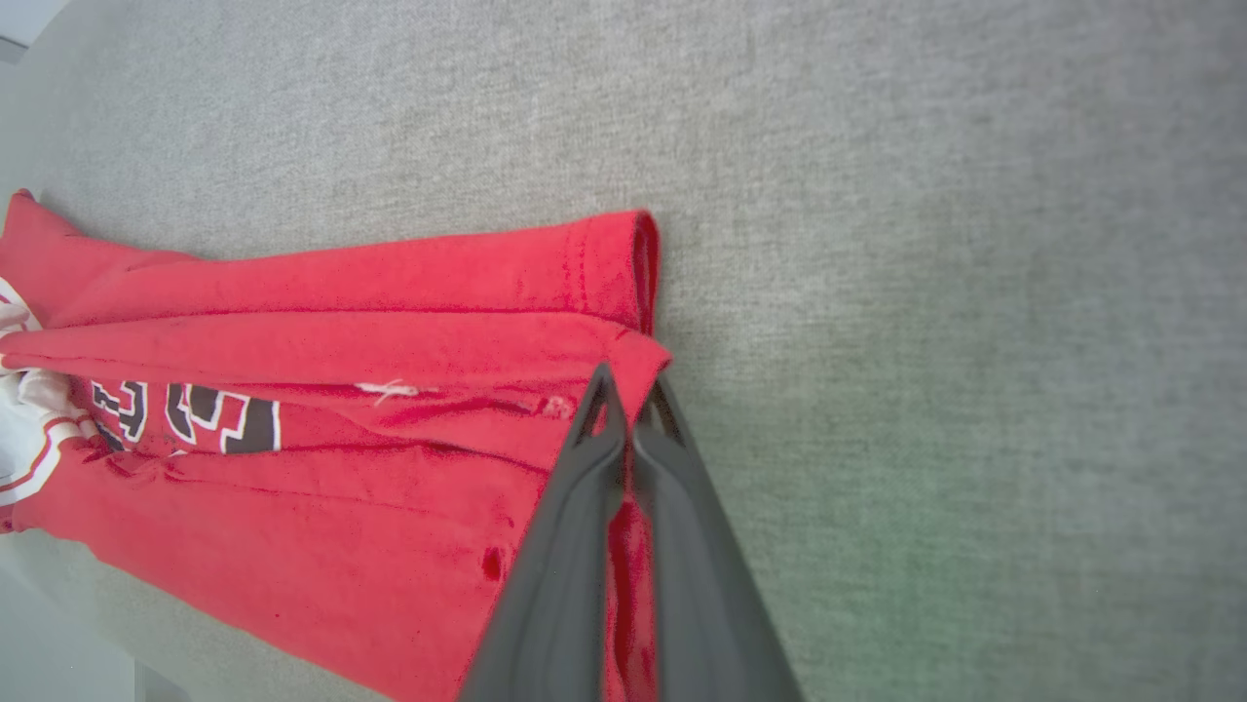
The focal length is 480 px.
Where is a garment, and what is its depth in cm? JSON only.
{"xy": [326, 393], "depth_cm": 14.8}
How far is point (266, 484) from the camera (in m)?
0.164
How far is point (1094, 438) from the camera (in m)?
0.086
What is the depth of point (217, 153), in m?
0.192
